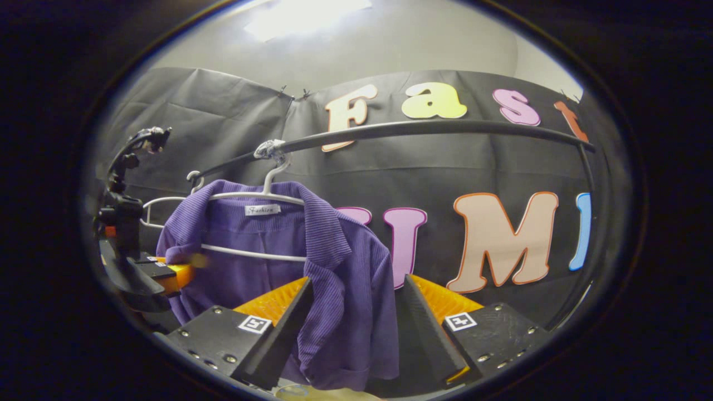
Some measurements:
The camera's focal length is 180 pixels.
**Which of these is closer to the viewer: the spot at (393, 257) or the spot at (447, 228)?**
the spot at (447, 228)

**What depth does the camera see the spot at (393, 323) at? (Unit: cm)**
27.8 centimetres

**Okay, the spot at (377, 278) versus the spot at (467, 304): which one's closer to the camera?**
the spot at (467, 304)

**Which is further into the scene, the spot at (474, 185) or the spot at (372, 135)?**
the spot at (474, 185)

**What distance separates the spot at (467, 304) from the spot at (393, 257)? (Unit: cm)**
42.7 centimetres

